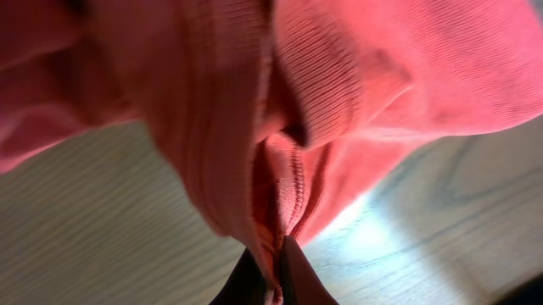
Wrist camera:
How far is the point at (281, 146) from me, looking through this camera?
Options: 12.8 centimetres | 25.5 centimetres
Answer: 12.8 centimetres
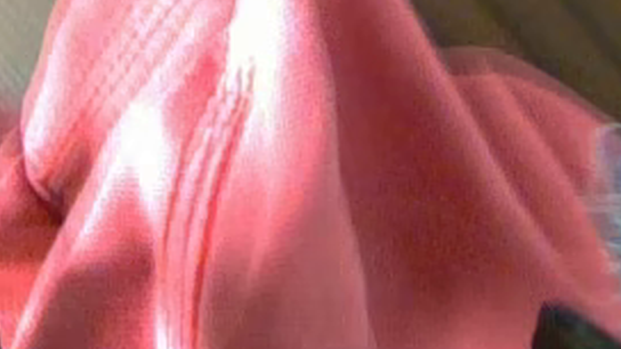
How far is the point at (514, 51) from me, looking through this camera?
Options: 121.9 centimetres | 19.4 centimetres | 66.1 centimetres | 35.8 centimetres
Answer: 19.4 centimetres
